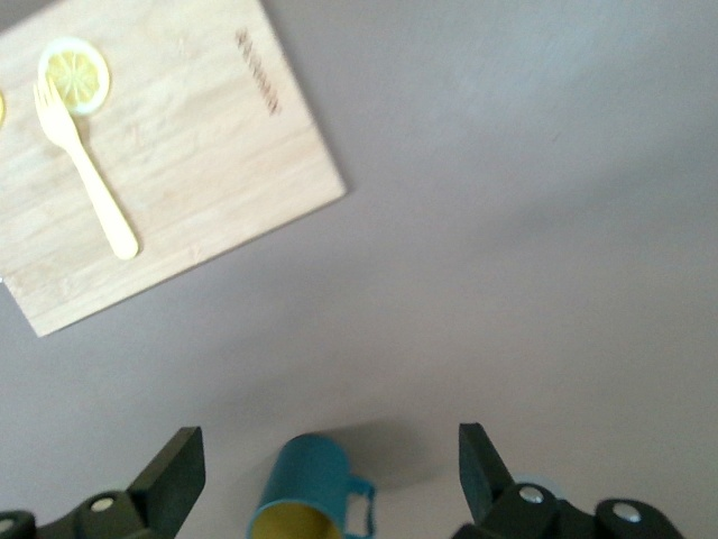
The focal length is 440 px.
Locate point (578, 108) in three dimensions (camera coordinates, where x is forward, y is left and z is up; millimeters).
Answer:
(361, -181, 136)

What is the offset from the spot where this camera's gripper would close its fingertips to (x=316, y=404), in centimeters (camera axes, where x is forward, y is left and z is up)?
(26.9, 3.4, -7.3)

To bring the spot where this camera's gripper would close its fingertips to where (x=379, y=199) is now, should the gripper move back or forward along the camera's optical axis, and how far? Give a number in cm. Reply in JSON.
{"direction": "forward", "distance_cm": 22.1}

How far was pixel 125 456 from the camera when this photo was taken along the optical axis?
1.491 feet

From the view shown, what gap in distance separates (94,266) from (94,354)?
9.6 centimetres

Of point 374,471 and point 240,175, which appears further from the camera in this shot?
point 374,471

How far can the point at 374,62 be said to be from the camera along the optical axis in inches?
14.19

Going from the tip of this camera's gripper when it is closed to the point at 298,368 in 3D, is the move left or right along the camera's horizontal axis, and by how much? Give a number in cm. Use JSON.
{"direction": "left", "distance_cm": 5.1}

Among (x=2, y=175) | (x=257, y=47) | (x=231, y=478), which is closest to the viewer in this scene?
(x=257, y=47)

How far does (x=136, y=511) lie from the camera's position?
105 millimetres

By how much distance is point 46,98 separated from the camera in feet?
1.183

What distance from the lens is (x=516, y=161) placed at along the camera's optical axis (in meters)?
0.373

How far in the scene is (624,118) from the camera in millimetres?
361

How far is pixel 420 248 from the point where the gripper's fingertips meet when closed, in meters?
0.251

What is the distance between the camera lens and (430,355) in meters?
0.416

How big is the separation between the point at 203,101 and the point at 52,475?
42.7 cm

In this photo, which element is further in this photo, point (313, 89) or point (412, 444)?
point (412, 444)

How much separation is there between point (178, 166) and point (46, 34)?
145 mm

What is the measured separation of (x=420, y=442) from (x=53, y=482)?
398 millimetres

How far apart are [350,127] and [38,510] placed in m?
0.528

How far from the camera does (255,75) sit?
0.352 m

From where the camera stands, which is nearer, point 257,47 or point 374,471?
point 257,47

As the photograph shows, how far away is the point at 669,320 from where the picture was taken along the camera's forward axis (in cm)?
39.7

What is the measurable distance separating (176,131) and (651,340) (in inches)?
18.32

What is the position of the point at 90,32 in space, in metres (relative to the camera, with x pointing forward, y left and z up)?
(0.349, 0.220, 0.194)

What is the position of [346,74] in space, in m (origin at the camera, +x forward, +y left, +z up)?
(0.364, 0.013, 0.165)

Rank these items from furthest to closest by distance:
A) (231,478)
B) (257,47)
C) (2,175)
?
(231,478)
(2,175)
(257,47)
